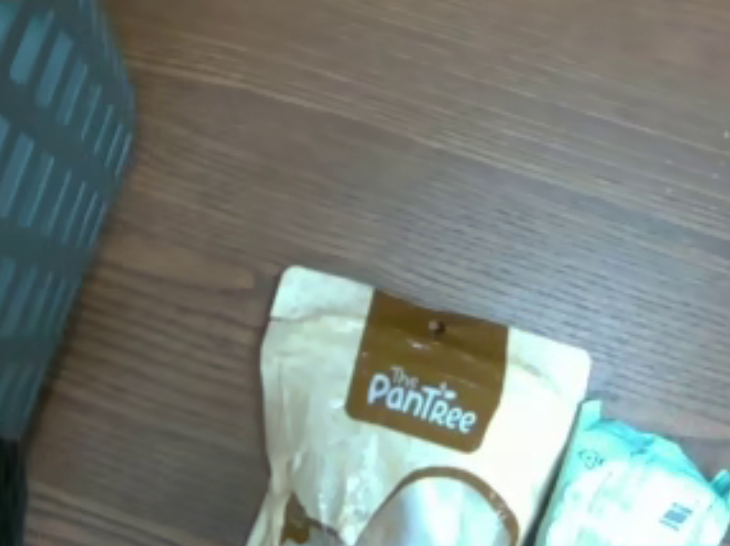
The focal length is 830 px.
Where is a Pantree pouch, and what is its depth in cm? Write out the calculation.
Pixel: (422, 396)
Edge pixels: (268, 453), (533, 519)
Size in the image = sqrt((533 - 268)^2 + (519 - 453)^2) = 273 px
True size ≈ 12.3 cm
Depth = focal length * true size / size in the image = 830 * 12.3 / 273 = 37.4 cm
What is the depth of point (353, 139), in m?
0.42
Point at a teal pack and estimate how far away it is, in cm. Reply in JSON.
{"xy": [639, 516], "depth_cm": 37.3}
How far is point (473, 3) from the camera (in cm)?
44.5
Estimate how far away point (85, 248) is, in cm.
36.7
